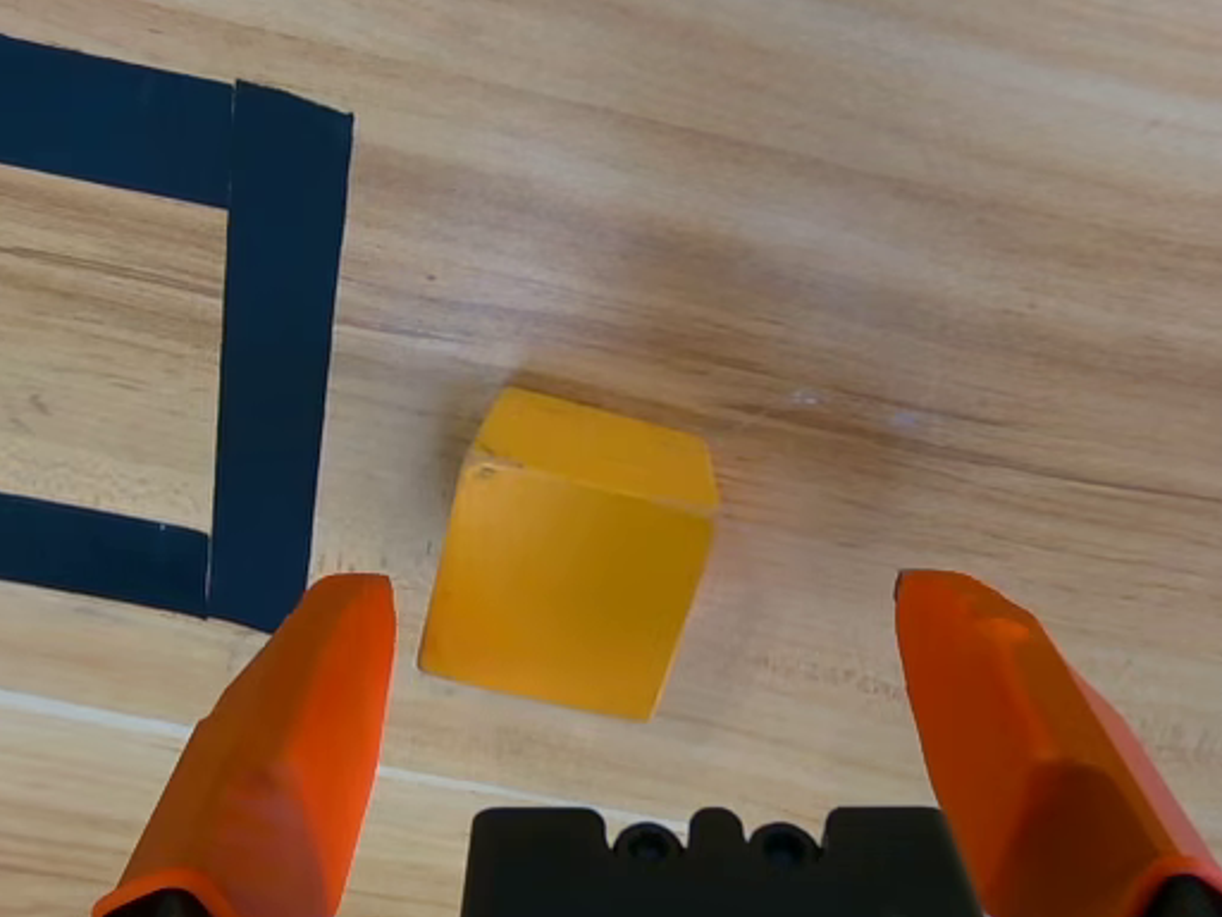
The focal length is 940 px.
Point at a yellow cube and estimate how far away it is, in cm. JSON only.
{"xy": [578, 538], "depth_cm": 13.8}
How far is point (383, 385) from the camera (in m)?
0.172
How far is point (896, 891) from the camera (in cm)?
7.5
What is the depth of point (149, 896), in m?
0.085
